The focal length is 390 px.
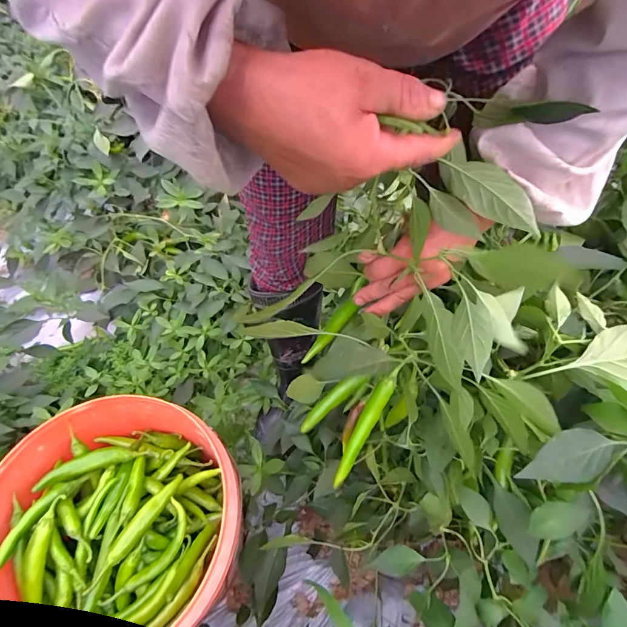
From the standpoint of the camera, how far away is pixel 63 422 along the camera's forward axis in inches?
21.01

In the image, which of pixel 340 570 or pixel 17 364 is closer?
pixel 340 570

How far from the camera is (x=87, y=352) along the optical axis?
97.4cm

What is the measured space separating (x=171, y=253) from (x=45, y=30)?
81.7 centimetres

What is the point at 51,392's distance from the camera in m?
0.889

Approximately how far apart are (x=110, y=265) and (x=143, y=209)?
0.924 ft

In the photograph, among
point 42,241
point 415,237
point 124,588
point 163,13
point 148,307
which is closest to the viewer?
point 163,13

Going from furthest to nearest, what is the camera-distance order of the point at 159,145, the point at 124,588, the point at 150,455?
1. the point at 150,455
2. the point at 124,588
3. the point at 159,145

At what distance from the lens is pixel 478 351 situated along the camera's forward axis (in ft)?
1.064

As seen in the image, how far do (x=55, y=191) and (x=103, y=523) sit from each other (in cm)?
111.7

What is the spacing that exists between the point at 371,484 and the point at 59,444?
45.1 centimetres

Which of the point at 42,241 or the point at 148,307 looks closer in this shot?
the point at 148,307

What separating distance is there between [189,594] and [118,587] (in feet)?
0.296

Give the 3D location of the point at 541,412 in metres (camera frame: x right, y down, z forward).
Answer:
(0.187, 0.082, 0.319)

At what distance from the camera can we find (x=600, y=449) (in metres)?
0.340

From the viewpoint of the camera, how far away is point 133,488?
20.69 inches

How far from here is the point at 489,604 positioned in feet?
1.261

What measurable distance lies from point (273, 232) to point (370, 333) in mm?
197

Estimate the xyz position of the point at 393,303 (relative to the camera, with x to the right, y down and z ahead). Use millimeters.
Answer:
(88, -11, 424)

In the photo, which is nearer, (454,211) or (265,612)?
(454,211)

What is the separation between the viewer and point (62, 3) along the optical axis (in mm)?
228

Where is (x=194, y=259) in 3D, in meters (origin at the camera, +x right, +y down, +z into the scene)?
(-0.311, -0.142, 1.015)

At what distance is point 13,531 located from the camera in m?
0.465
